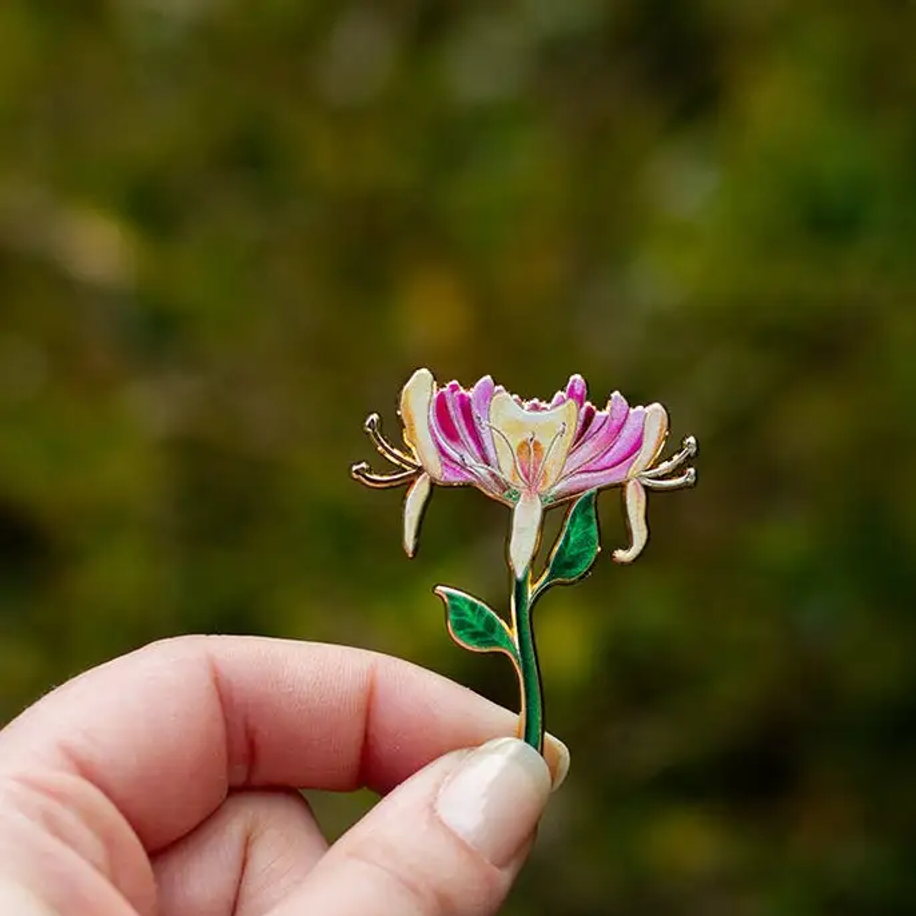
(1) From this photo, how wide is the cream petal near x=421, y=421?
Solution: 0.3 centimeters
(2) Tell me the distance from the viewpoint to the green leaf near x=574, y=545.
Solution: 26.1 centimeters
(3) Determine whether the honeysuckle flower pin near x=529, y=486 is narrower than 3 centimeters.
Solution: no
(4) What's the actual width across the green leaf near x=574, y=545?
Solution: 0.5 centimeters
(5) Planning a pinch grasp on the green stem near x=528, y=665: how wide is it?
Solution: 0.2 centimeters
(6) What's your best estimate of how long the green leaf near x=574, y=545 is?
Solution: 1.5 centimeters
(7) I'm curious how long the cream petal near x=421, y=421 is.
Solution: 1.3 centimeters
